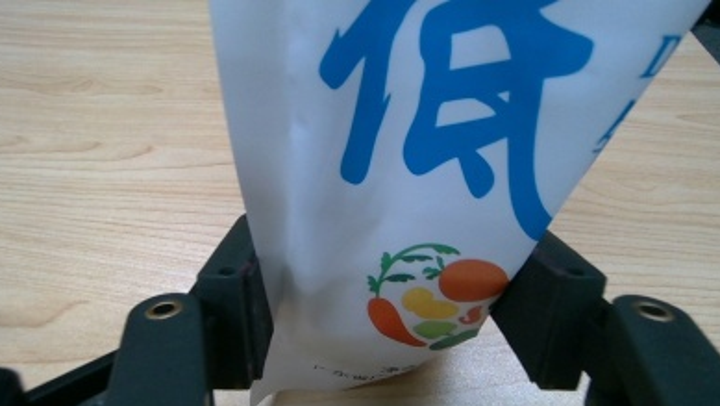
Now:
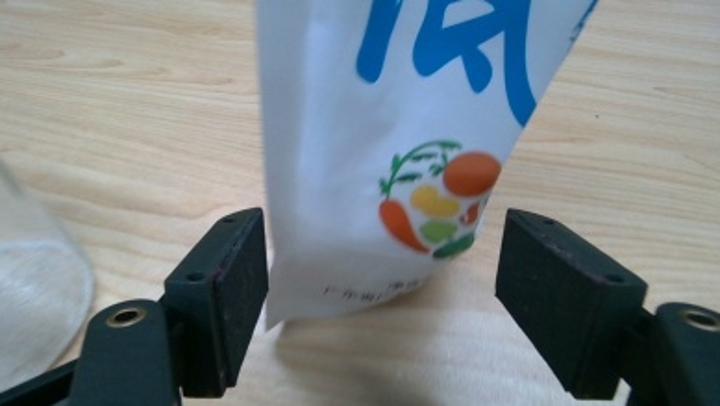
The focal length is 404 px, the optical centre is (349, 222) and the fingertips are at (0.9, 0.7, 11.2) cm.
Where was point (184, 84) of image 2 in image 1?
[43, 154]
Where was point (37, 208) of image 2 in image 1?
out of view
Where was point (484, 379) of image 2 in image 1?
out of view
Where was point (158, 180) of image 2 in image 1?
[0, 281]
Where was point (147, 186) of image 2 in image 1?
out of view
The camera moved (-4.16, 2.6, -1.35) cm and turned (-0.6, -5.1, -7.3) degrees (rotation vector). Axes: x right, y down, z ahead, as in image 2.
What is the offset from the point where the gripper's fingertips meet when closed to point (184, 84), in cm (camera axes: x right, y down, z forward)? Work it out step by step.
Match in image 1: (43, 154)
Lens distortion: small
With the camera's turn undone = (43, 154) rotated by (0.6, 5.1, 7.3) degrees = (106, 120)
Parallax in x = 106 - 184 = -78 px
Pixels from centre = 106 - 349 = -243 px
Depth = (focal length * move right - pixels from centre * move ahead) / parallax = (404 * (-4.16) - (-243) * (-1.35)) / (-78) = (-1680.64 - 328.05) / (-78) = -2008.69 / (-78) = 25.8 cm
Right of the camera = (x - centre x) * depth / focal length = (184 - 349) * 25.8 / 404 = -10.5 cm
Down from the camera = (y - centre y) * depth / focal length = (84 - 222) * 25.8 / 404 = -8.8 cm
From the fingertips = (right, down, depth) - fingertips = (-10.5, -8.8, 25.8) - (0.9, 0.7, 11.2) = (-11.4, -9.5, 14.6) cm
Between the fingers? no
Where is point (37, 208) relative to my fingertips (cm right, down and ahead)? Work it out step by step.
Match in image 1: out of view, so can't triangulate
Depth ~ 18.7 cm
Right of the camera ~ -14.6 cm
Down from the camera ~ -0.6 cm
From the fingertips = (right, down, depth) - fingertips = (-14.6, -0.6, 18.7) - (0.9, 0.7, 11.2) = (-15.5, -1.3, 7.5) cm
Between the fingers? no
